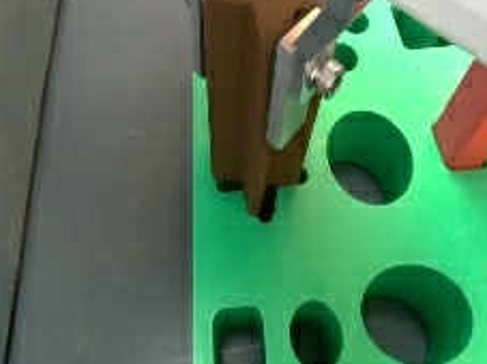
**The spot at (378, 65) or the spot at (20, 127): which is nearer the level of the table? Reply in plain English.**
Of the spot at (378, 65) and the spot at (20, 127), the spot at (20, 127) is lower.

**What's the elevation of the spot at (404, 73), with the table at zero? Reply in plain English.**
The spot at (404, 73) is 55mm above the table.

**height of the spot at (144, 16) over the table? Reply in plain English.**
Measured up from the table, the spot at (144, 16) is at 0mm.

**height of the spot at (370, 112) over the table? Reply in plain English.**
The spot at (370, 112) is 53mm above the table.

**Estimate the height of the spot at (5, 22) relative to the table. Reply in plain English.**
The spot at (5, 22) is 38mm above the table.

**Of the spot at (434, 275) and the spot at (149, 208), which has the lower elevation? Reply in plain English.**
Of the spot at (434, 275) and the spot at (149, 208), the spot at (149, 208) is lower.

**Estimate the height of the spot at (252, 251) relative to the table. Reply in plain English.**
The spot at (252, 251) is 55mm above the table.

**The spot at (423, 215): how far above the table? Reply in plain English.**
Relative to the table, the height of the spot at (423, 215) is 54mm.

